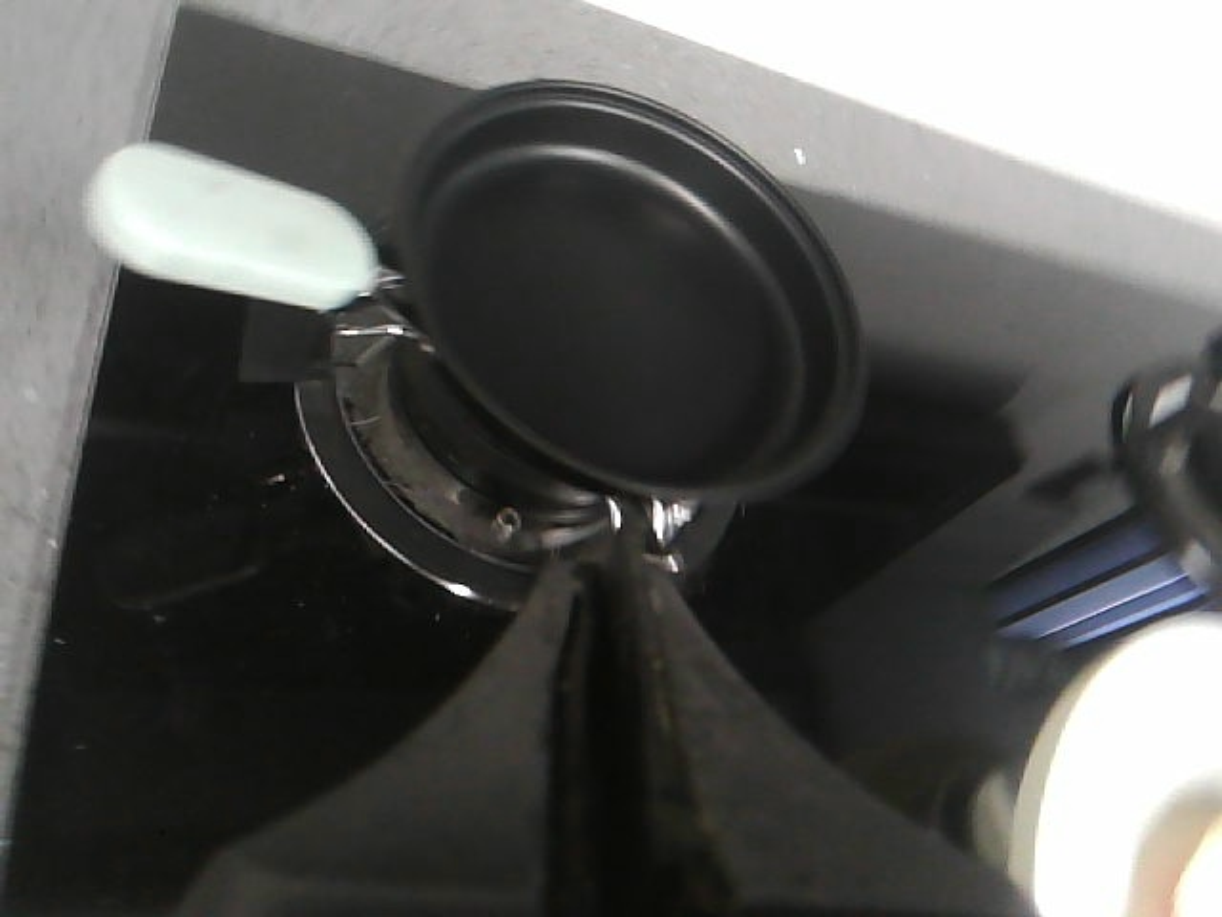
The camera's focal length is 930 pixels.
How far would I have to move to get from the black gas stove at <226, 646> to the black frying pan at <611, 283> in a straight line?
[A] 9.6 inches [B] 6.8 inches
[B] 6.8 inches
